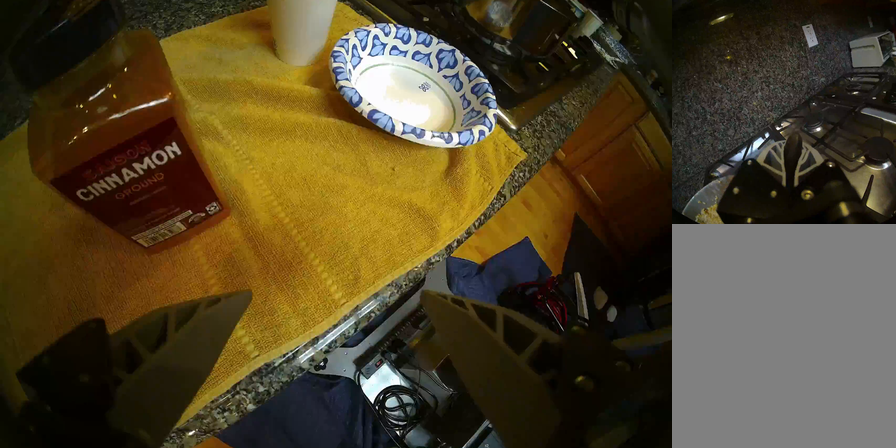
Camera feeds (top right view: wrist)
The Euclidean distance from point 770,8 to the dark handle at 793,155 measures 59 cm.
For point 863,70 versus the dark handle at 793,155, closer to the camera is the dark handle at 793,155.
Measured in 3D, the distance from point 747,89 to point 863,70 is 70 cm.
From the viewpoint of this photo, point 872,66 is 61 cm away.
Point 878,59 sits 54 cm from the camera.
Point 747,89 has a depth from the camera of 46 cm.
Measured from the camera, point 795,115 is 47 cm away.
